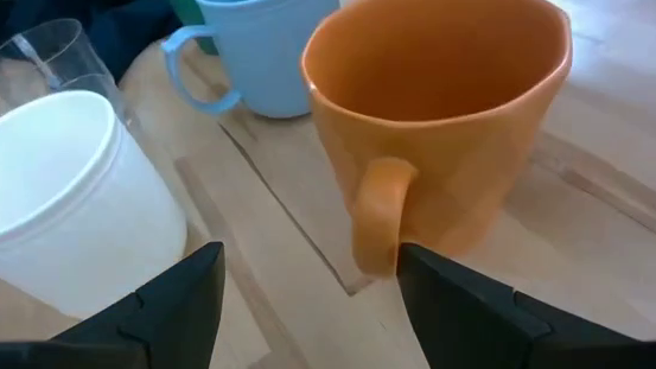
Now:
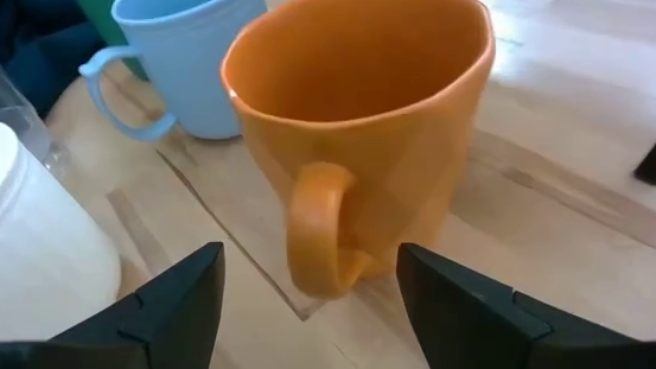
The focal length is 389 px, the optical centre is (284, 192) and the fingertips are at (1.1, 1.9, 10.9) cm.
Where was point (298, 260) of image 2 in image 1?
[362, 244]
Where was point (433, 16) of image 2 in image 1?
[510, 21]
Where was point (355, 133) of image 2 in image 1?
[425, 134]
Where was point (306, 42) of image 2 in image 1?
[382, 36]
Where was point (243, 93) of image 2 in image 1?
[321, 84]
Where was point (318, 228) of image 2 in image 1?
[383, 219]
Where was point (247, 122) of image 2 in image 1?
[323, 114]
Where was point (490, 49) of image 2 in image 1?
[566, 61]
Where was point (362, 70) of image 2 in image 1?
[432, 67]
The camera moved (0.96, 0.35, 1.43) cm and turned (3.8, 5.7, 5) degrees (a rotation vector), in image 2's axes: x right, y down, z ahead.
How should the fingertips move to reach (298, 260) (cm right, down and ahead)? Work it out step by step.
Match in image 1: (362, 244)
Lens distortion: small
With the camera's turn undone = (362, 244) rotated by (-3.8, -5.7, -5) degrees = (328, 264)
Shift in x = 328 - 298 = 30 px
Pixels from centre = 328 - 284 = 44 px
Depth = (focal length × move right - pixels from centre × move ahead) / shift = (389 × 0.96 - 44 × 1.43) / 30 = (373.44 - 62.92) / 30 = 310.52 / 30 = 10.4 cm
Right of the camera = (x - centre x) × depth / focal length = (298 - 284) × 10.4 / 389 = 0.4 cm
Down from the camera = (y - centre y) × depth / focal length = (260 - 192) × 10.4 / 389 = 1.8 cm
From the fingertips = (right, down, depth) - fingertips = (0.4, 1.8, 10.4) - (1.1, 1.9, 10.9) = (-0.7, -0.1, -0.5) cm
Would closing now pinch that exact spot? yes
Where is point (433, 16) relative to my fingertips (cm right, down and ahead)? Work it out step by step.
Match in image 1: (510, 21)
Lens distortion: small
With the camera's turn undone = (510, 21) rotated by (-3.8, -5.7, -5) degrees = (443, 42)
Shift in y = 42 - 16 = 26 px
Pixels from centre = 42 - 192 = -150 px
Depth = (focal length × move down - pixels from centre × move ahead) / shift = (389 × 0.35 - (-150) × 1.43) / 26 = (136.15 - (-214.5)) / 26 = 350.65 / 26 = 13.5 cm
Right of the camera = (x - centre x) × depth / focal length = (433 - 284) × 13.5 / 389 = 5.2 cm
Down from the camera = (y - centre y) × depth / focal length = (16 - 192) × 13.5 / 389 = -6.1 cm
From the fingertips = (right, down, depth) - fingertips = (5.2, -6.1, 13.5) - (1.1, 1.9, 10.9) = (4.1, -8.0, 2.6) cm
Would closing now pinch that exact spot? no
